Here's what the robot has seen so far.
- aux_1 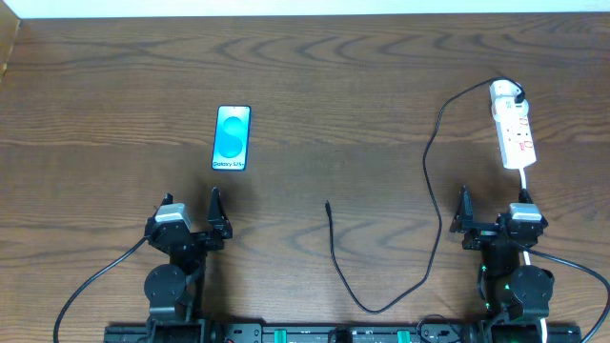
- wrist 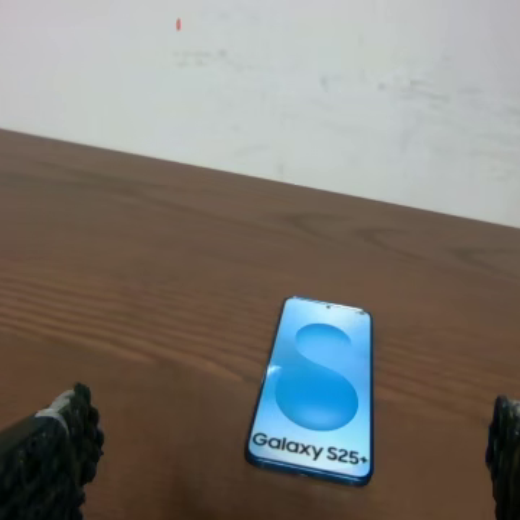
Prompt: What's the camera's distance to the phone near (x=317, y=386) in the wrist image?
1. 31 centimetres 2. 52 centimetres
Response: 1

